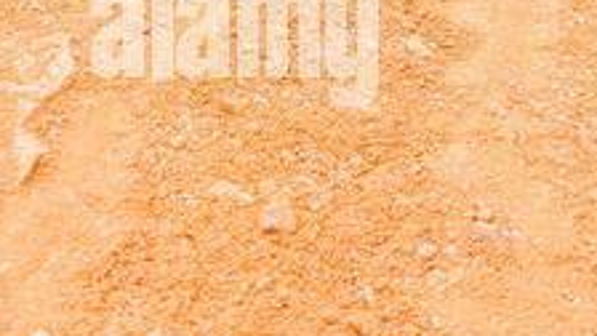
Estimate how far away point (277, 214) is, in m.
3.25
